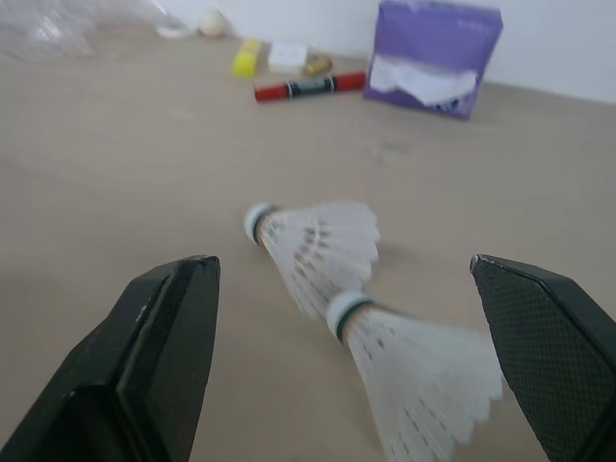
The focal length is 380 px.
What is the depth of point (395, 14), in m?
0.350
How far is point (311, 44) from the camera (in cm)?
53.3
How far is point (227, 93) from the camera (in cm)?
40.5
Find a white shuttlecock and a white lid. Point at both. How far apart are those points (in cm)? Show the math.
White shuttlecock: at (321, 245), depth ~ 19.2 cm
White lid: at (349, 298), depth ~ 17.1 cm
Gap across the image ~ 2.6 cm
Depth gap = 19.2 - 17.1 = 2.1 cm
Total distance = sqrt(gap across the image**2 + depth gap**2) = sqrt(2.6**2 + 2.1**2) = 3.3 cm
